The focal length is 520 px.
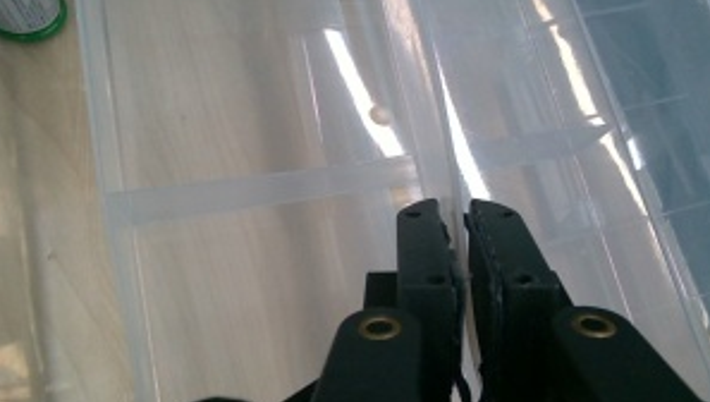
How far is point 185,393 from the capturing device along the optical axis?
254mm

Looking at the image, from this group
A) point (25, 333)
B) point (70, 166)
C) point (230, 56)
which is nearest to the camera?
point (25, 333)

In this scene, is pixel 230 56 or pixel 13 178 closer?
pixel 13 178

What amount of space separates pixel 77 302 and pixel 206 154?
9.5cm

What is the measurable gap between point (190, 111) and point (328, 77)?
0.08m

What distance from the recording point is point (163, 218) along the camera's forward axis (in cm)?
27.6

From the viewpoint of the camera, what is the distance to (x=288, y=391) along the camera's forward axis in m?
0.26

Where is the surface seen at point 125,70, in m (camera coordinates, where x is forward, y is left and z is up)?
(0.296, 0.123, 0.071)

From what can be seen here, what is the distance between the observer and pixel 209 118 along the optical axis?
0.975 ft

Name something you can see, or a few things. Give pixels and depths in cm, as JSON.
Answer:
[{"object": "compartment tray", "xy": [264, 180], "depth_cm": 29.2}, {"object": "green label", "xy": [25, 8], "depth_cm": 27.2}]

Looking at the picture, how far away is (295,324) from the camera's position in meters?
0.27

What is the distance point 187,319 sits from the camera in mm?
264

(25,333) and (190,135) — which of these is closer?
(25,333)

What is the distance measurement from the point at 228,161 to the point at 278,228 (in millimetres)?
46

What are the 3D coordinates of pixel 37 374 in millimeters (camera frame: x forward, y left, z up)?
(246, 141, -78)

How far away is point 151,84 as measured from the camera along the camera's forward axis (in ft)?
0.97

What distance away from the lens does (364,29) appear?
0.33 m

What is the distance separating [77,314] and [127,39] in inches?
5.90
